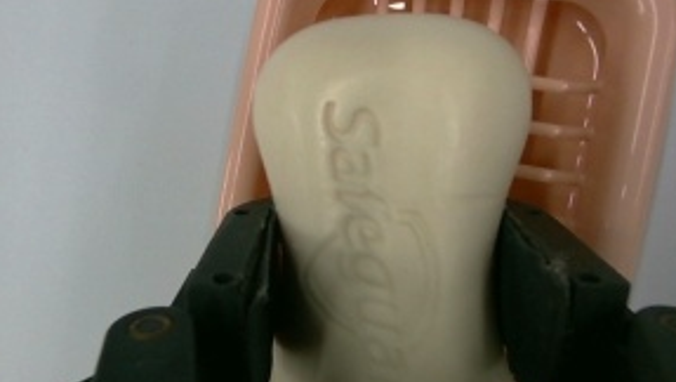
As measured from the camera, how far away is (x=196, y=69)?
162 millimetres

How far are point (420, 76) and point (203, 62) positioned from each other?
4.01 inches

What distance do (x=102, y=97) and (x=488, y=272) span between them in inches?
5.64

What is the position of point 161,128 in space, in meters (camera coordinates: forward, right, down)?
(0.166, -0.057, -0.020)

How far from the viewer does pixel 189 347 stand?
6.5 cm

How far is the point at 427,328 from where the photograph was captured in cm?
8.2

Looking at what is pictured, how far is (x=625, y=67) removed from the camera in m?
0.09

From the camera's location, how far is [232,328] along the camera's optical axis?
0.07 meters

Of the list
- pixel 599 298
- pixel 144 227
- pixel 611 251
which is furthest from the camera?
pixel 144 227

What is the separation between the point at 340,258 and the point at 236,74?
9.4 centimetres

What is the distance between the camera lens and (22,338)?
0.18 metres

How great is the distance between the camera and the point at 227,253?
3.22 inches

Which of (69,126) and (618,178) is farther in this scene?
(69,126)

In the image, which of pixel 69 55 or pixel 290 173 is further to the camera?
pixel 69 55

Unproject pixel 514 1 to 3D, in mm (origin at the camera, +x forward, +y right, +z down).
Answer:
(113, 39, -42)

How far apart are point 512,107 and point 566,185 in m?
0.03

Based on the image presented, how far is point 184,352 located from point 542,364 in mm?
52

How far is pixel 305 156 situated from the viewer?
0.08 meters

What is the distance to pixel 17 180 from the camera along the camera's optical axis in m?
0.18

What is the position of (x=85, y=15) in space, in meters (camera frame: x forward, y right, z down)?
(0.176, -0.086, -0.060)

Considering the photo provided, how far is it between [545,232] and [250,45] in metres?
0.07

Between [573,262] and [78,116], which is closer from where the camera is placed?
[573,262]

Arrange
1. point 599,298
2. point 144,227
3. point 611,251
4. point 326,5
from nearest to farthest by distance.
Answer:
point 599,298, point 611,251, point 326,5, point 144,227
